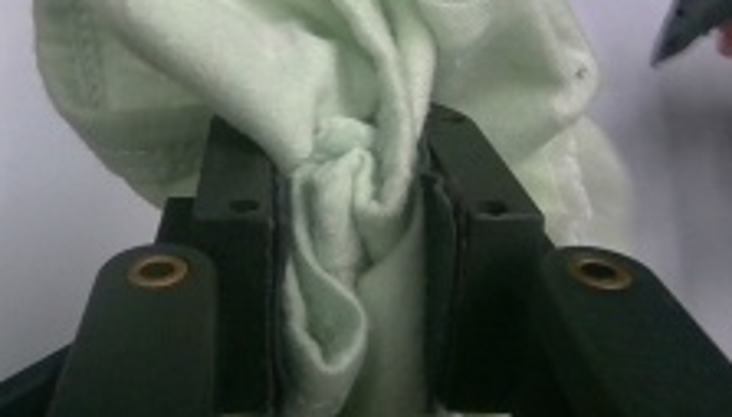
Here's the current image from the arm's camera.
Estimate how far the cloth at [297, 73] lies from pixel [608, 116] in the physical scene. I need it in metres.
0.313
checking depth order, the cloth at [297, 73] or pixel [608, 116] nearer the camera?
cloth at [297, 73]
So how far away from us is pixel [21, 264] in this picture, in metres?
0.290
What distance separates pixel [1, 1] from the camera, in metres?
0.354
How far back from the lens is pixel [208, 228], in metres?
0.079
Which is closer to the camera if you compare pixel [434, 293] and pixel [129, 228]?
pixel [434, 293]
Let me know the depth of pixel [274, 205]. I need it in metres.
0.085
